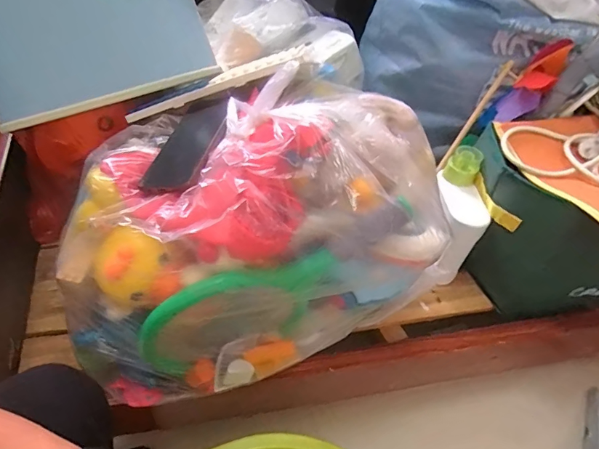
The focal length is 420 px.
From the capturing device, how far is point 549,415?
870 millimetres

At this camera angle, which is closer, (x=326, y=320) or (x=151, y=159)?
(x=151, y=159)

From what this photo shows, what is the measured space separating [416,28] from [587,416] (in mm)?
785

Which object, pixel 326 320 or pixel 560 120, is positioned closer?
pixel 326 320

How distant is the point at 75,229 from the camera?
0.442 metres

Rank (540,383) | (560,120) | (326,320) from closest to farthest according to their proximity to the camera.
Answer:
(326,320) → (560,120) → (540,383)

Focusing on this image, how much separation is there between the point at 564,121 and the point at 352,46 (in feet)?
1.277

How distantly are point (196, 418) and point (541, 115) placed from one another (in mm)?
764

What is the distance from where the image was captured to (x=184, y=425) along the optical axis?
66.1 centimetres

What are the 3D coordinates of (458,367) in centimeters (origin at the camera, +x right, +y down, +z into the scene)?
(27.1, 25.0, 76.8)

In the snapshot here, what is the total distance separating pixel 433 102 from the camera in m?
0.880

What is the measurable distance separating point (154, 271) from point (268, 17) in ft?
2.137

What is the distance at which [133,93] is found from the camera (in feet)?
1.855

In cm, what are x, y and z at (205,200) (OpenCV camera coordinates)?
(-9.8, -2.5, 42.2)

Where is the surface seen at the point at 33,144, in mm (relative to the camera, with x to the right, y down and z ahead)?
(-404, -122, 588)

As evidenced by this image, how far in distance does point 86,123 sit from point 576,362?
1023 millimetres

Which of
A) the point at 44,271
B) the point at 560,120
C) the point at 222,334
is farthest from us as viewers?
the point at 560,120

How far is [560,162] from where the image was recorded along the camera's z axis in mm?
695

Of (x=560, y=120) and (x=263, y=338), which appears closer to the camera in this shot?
(x=263, y=338)

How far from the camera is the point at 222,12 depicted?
0.984 m

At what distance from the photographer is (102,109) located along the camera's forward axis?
1.849ft

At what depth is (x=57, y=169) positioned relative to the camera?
62.9cm

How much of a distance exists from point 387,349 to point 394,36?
0.583m
